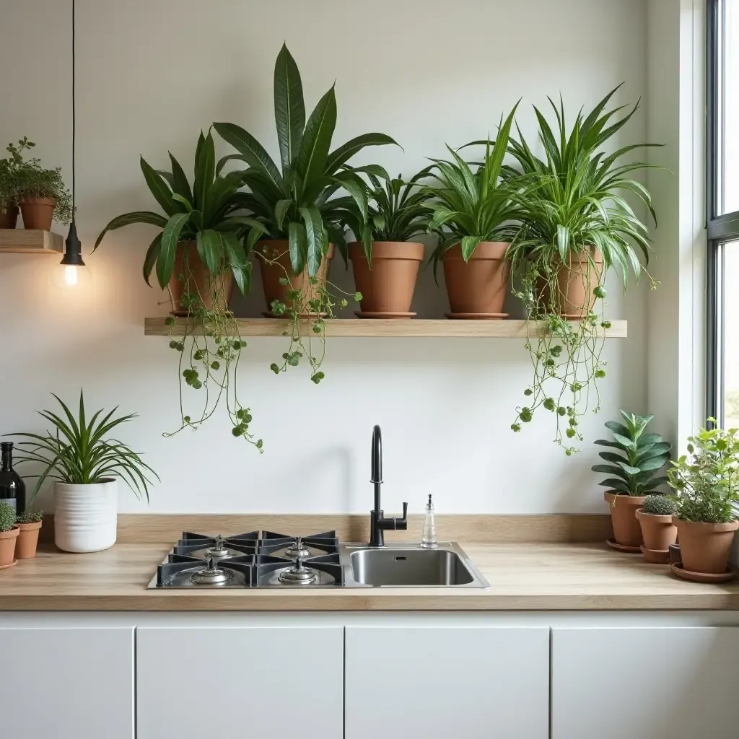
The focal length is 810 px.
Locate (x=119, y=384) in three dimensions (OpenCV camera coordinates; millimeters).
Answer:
(-864, 51, 2797)

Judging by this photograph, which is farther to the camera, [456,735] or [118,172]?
[118,172]

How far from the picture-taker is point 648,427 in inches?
113

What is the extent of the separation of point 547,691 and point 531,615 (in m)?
0.21

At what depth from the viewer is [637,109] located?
2.87 meters

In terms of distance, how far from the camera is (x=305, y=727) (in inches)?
85.8

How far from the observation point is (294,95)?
2.58m

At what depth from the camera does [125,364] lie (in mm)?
2795

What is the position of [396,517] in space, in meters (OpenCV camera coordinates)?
(0.09, 0.51, 2.79)

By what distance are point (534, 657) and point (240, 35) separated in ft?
7.22

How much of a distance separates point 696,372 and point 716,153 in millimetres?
718

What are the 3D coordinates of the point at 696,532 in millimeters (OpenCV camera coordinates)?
(926, 463, 2291)

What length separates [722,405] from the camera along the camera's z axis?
2625mm

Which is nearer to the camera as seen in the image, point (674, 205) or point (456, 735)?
point (456, 735)

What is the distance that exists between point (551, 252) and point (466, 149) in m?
0.55

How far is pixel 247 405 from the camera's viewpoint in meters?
2.81

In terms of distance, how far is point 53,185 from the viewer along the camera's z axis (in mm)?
2629

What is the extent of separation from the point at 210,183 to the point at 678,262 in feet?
5.05

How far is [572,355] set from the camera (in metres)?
2.71

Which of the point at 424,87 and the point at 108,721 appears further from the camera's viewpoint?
the point at 424,87

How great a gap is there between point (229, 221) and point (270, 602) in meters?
1.19
